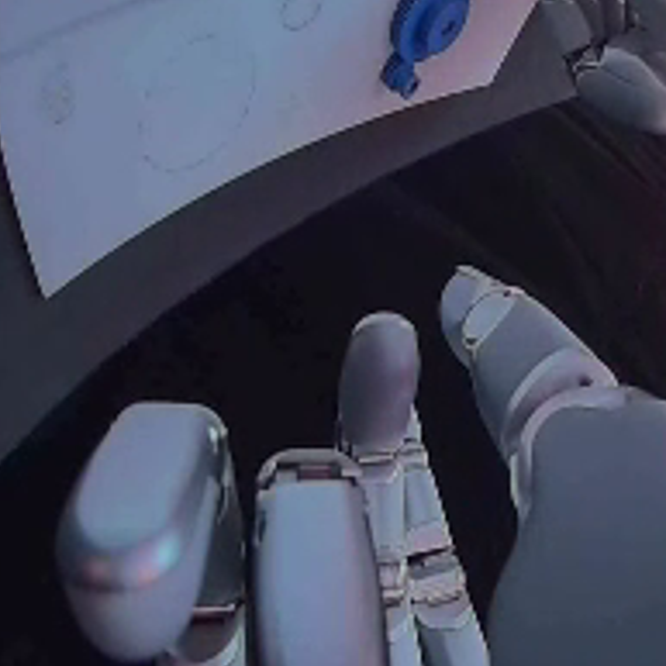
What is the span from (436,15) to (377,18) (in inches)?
1.40

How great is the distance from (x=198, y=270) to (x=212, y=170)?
0.082m

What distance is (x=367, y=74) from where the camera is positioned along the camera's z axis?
305 mm

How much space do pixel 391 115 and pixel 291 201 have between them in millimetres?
97

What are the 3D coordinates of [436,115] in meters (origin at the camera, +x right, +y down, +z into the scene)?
(0.086, -0.166, 0.426)

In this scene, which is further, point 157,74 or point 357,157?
point 357,157

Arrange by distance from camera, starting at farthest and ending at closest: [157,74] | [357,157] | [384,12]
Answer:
1. [357,157]
2. [384,12]
3. [157,74]

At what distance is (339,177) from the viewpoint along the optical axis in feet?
1.287

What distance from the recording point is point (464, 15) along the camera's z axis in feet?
0.925

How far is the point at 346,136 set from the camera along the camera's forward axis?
36.0cm

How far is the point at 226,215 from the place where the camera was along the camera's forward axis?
0.323 metres

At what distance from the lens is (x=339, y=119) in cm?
32.1

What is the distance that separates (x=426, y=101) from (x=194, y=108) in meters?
0.232

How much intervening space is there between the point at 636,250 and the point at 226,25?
123.9 centimetres

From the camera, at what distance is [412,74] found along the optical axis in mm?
306

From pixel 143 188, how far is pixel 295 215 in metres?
0.160

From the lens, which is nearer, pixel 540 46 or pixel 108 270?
pixel 108 270

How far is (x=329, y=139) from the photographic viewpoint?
34.8 centimetres

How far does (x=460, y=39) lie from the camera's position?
341mm

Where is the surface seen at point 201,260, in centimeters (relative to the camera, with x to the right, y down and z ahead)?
(-9.2, -4.1, 33.4)

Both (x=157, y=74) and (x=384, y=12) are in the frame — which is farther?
(x=384, y=12)

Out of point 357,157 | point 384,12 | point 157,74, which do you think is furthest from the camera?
point 357,157

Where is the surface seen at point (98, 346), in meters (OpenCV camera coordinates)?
(-0.152, 0.001, 0.298)
